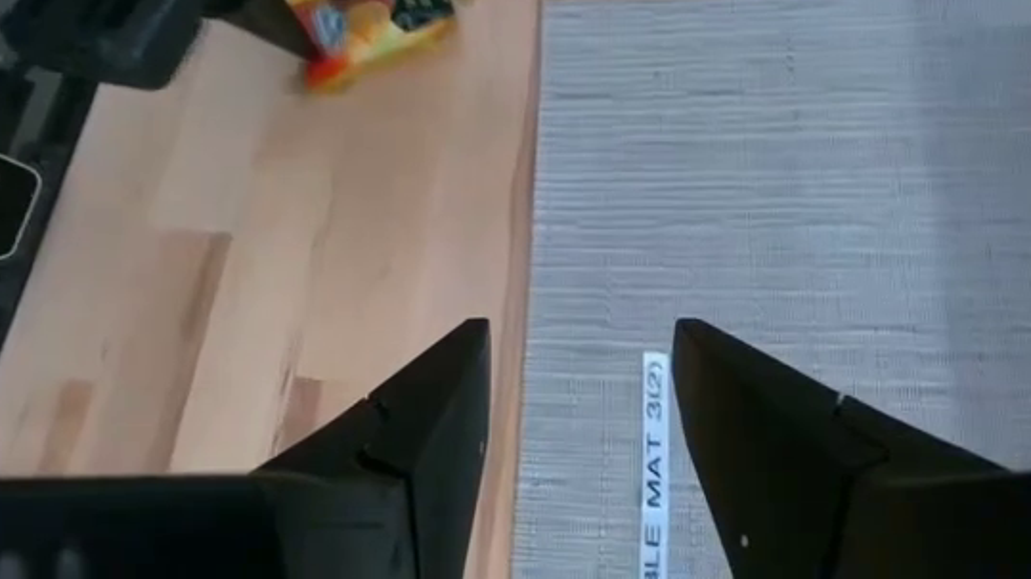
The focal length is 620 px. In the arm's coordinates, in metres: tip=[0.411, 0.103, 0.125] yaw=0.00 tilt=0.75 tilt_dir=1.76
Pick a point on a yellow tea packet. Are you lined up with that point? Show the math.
Yellow tea packet: pixel (393, 16)
Spot straight below the gripper: (623, 415)
Gap right in the image ≈ -0.098 m
Gap up in the image ≈ 0.181 m
Image right, in the arm's axes = (cos(yaw), sin(yaw)) = (cos(0.00), sin(0.00)) = (1.000, 0.000)
Image up, in the arm's axes = (-sin(yaw), cos(yaw)) = (0.000, 1.000)
Move = gap right · image right + gap up · image up = -0.098 · (1.000, 0.000) + 0.181 · (0.000, 1.000) = (-0.098, 0.181) m
Target = tip + move = (0.411, 0.103) + (-0.098, 0.181) = (0.313, 0.284) m
Length of the move = √((-0.098)² + 0.181²) = 0.206 m
Lined up (within 0.02 m)? 0.206 ≥ 0.02, so no
